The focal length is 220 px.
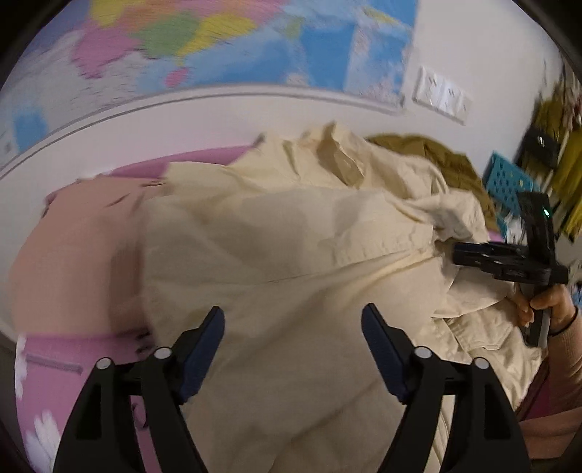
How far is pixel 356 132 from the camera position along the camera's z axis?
38.8 centimetres

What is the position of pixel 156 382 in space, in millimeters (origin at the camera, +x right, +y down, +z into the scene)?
(-44, 44, 54)

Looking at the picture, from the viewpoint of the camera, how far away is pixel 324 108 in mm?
334

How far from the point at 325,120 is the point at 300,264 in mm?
300

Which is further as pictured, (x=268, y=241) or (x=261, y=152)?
(x=261, y=152)

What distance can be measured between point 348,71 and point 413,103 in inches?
7.06

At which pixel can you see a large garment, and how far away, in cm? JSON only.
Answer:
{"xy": [291, 247], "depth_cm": 19.5}

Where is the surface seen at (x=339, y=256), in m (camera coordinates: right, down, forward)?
(0.044, 0.008, 0.198)

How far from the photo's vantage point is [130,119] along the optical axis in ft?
0.763

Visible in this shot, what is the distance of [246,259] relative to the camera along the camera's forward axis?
18.4 centimetres

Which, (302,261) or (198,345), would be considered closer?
(198,345)

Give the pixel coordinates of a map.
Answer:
(218,40)

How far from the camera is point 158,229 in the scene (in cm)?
18.1

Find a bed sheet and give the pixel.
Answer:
(55, 368)

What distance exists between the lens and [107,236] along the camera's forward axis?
0.567ft

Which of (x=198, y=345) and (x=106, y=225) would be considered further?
(x=106, y=225)

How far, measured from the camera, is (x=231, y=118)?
303mm

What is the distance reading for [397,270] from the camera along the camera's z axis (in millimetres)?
211

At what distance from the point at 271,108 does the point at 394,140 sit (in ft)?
0.799

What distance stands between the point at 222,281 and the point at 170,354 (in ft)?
0.335
